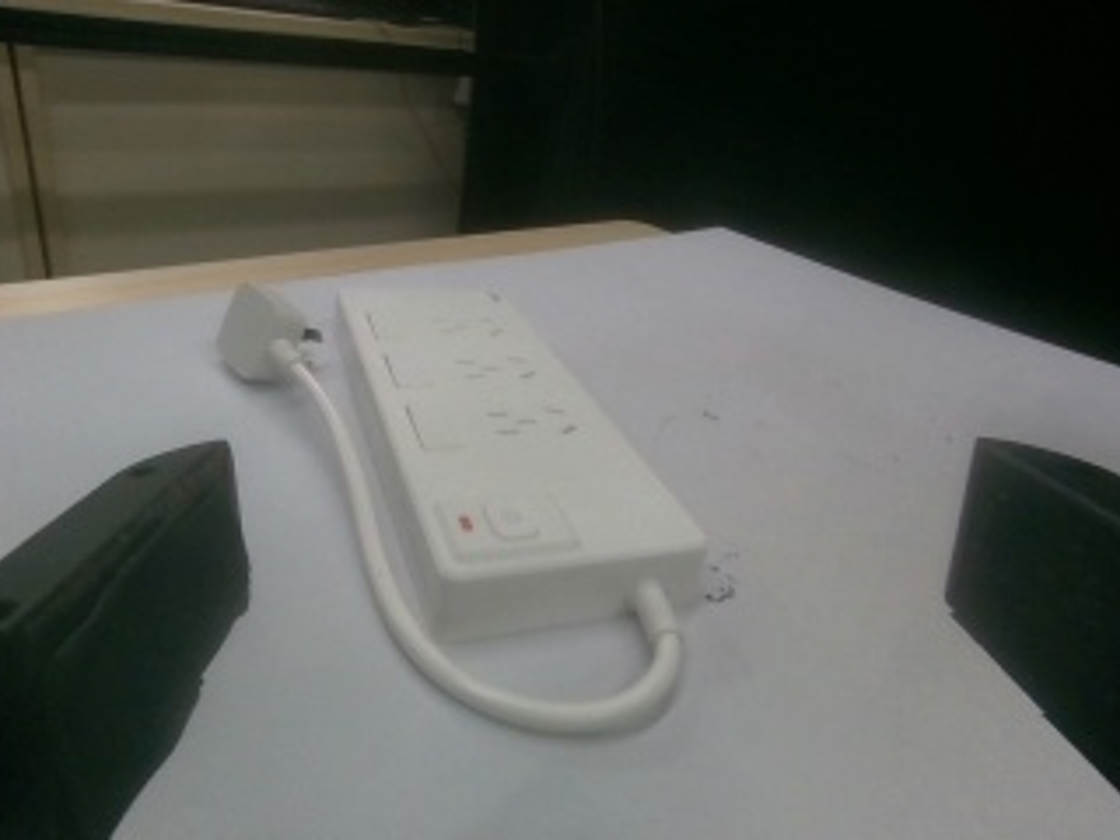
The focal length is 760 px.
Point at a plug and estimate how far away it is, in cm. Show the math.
Position in the image: (267, 323)
Edge pixels: (232, 370), (288, 302)
Apparent span = sqrt((288 - 232)^2 + (370 - 302)^2) = 88 px
True span: about 3.8 cm
Distance from the camera = focal length * true span / apparent span = 760 * 3.8 / 88 = 32.8 cm
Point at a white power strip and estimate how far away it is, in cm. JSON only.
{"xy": [540, 516], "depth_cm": 23.1}
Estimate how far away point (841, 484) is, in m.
0.323
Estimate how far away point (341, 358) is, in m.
0.358
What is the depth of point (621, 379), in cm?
38.3
